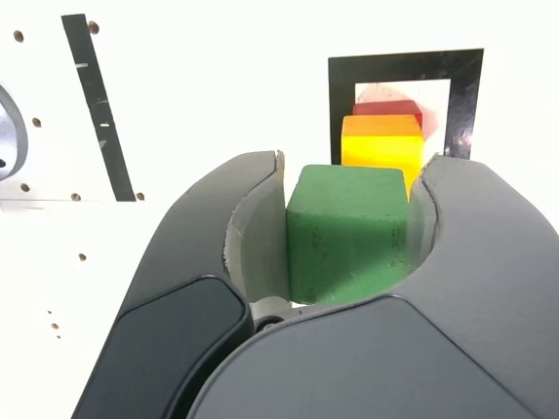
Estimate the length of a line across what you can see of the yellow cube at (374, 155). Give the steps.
Physical span ≈ 4.0 cm
Edges: (341, 155), (421, 155)
Span in the image = 421 − 341 = 80 px
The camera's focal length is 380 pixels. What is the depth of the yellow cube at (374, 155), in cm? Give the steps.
Distance from the camera = focal length × physical span ÷ span in the image = 380 × 4.0 ÷ 80 = 19.0 cm
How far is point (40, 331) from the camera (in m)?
0.43
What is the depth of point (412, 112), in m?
0.24
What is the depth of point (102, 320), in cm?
40.8
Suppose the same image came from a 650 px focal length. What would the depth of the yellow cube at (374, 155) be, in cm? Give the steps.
Distance from the camera = focal length × physical span ÷ span in the image = 650 × 4.0 ÷ 80 = 32.5 cm
